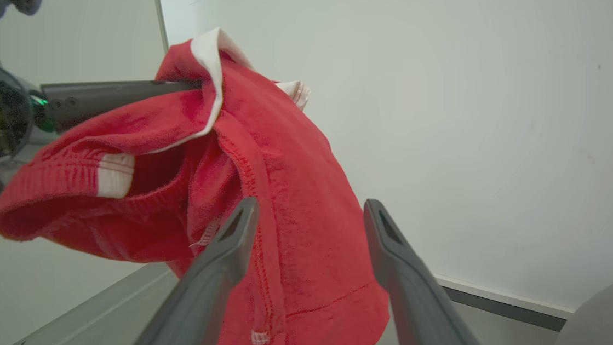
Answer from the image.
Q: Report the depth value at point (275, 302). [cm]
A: 13.7 centimetres.
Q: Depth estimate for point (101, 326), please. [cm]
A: 71.7 centimetres.
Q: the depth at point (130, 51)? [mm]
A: 678 millimetres.
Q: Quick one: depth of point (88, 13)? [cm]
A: 56.0 centimetres.
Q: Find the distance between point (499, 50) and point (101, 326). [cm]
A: 117.7 centimetres.
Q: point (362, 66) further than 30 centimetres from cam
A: Yes.
